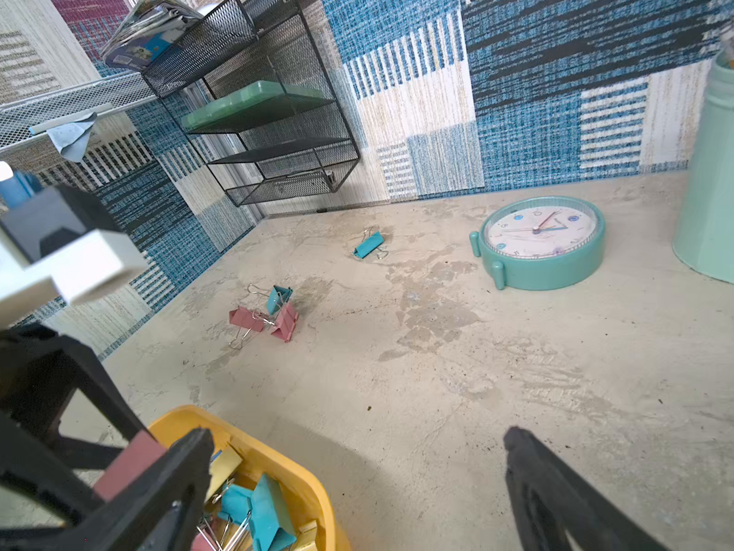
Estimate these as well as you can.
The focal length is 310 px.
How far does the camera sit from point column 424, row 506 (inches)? About 9.1 in from the camera.
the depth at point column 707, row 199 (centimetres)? It's 26.4 cm away.
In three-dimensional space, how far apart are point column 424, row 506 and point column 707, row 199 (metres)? I'd say 0.324 m.
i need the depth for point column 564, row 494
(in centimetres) Close to 7.2 cm.
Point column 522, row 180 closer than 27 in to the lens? yep
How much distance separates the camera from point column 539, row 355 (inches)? Its depth is about 11.4 in.
